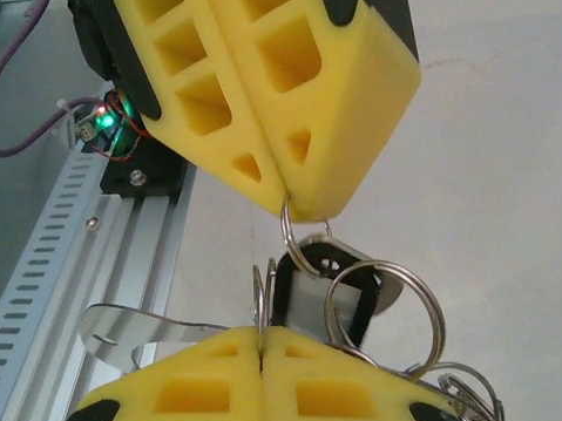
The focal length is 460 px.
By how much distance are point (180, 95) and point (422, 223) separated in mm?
263

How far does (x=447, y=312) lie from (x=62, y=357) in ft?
0.793

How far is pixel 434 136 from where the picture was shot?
1.224ft

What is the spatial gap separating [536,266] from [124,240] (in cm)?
28.2

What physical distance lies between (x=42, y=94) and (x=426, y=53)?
16.06 inches

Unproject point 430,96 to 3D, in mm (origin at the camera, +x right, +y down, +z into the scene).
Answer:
(130, -100, 404)

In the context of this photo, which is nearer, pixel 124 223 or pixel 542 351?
pixel 542 351

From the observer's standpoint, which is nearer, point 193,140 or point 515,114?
point 193,140

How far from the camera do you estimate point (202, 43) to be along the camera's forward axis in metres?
0.089

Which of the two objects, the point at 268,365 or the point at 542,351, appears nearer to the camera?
the point at 268,365

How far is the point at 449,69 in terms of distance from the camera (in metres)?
0.423

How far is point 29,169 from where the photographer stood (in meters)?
0.414

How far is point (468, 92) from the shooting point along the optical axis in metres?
0.400

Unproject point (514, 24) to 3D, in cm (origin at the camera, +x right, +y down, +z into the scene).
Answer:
(23.0, -18.4, 45.3)

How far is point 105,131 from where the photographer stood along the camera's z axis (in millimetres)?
406

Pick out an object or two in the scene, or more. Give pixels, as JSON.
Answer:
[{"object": "black-headed key", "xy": [336, 285]}]

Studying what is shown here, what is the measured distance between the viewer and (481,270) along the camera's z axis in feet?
0.973

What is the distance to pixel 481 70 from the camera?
416 millimetres
